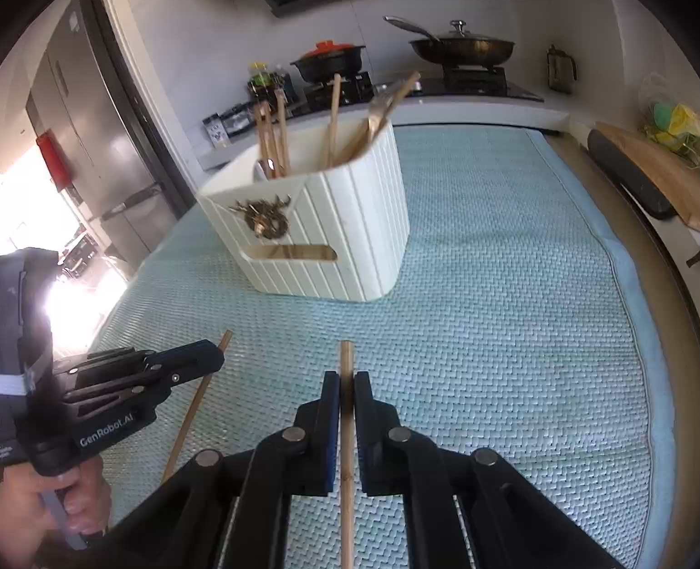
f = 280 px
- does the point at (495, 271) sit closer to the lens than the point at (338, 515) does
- No
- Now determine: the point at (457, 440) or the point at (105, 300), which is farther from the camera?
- The point at (105, 300)
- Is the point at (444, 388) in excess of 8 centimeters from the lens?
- Yes
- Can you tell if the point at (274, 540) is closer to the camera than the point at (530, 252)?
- Yes
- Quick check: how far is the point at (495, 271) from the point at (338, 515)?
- Around 23.4 centimeters
